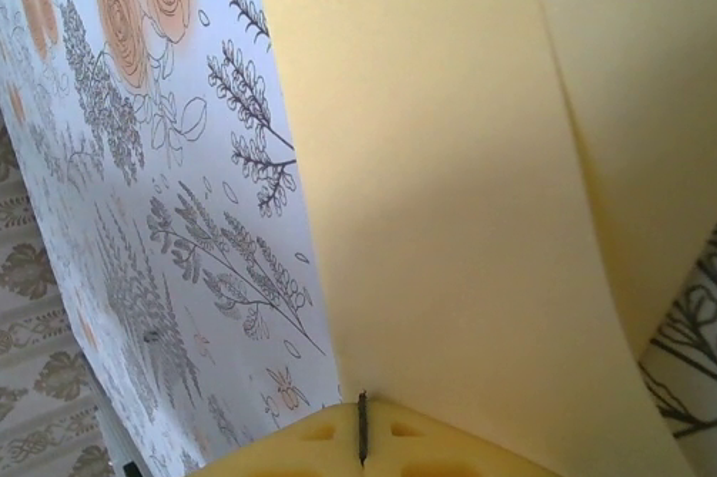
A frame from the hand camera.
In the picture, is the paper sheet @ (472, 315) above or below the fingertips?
Above
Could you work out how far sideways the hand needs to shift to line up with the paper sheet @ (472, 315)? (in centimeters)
Right 1.3 cm
